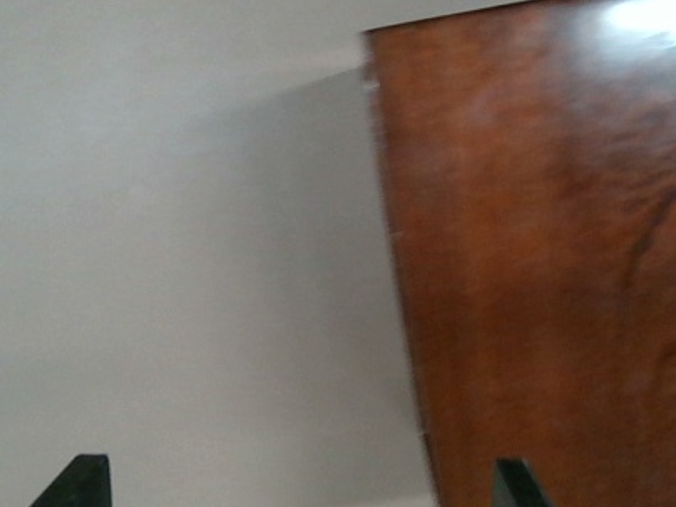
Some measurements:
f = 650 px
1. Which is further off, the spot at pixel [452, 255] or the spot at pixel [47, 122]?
Between the spot at pixel [452, 255] and the spot at pixel [47, 122], the greater distance from the camera belongs to the spot at pixel [47, 122].
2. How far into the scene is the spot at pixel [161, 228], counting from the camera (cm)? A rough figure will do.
The spot at pixel [161, 228] is at a depth of 59 cm.
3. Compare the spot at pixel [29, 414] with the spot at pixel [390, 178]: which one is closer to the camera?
Of the spot at pixel [390, 178] and the spot at pixel [29, 414], the one nearer the lens is the spot at pixel [390, 178].
